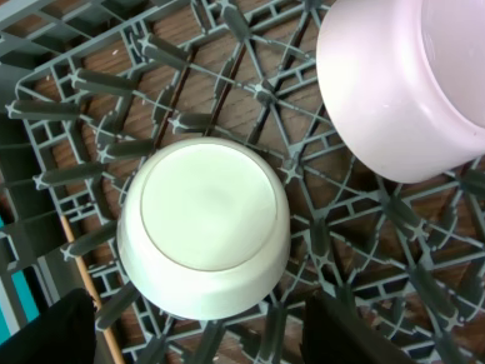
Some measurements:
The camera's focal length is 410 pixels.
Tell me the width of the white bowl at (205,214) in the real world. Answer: Roughly 0.100 m
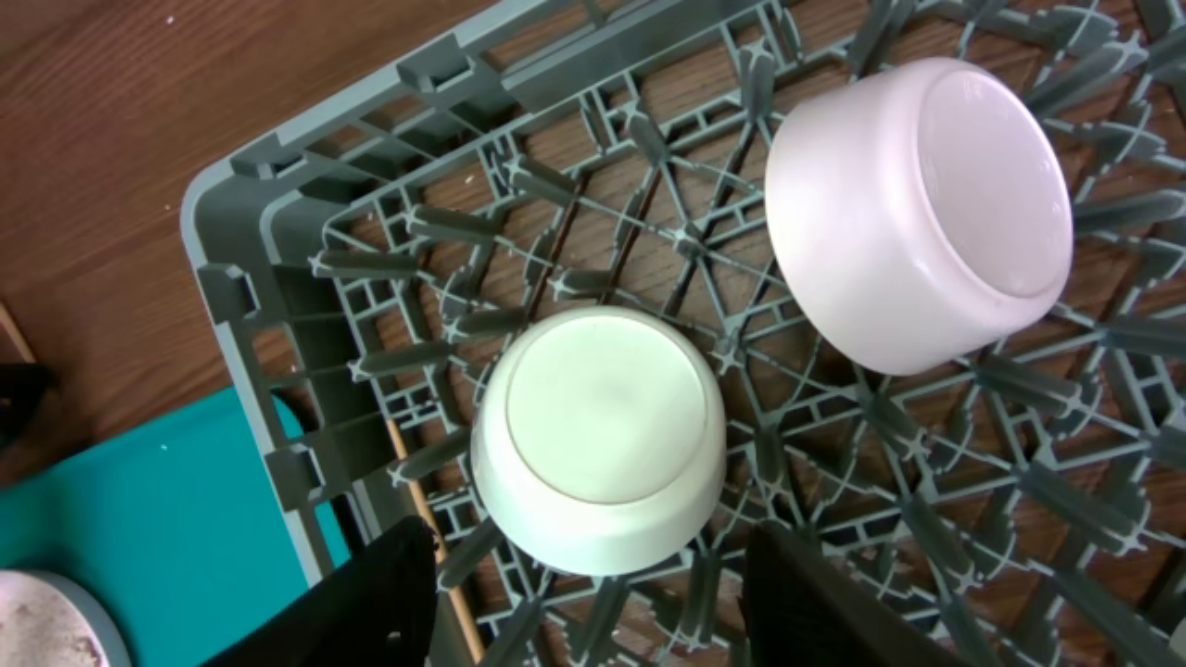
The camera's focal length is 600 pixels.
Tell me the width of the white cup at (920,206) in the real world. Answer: Roughly 0.105 m
